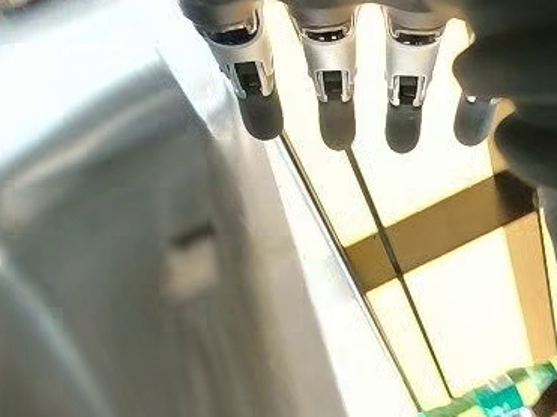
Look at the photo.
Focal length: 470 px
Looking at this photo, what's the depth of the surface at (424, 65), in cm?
14.5cm
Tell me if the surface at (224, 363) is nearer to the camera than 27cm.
yes
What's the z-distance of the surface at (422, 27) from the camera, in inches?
5.0in
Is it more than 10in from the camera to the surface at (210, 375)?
no
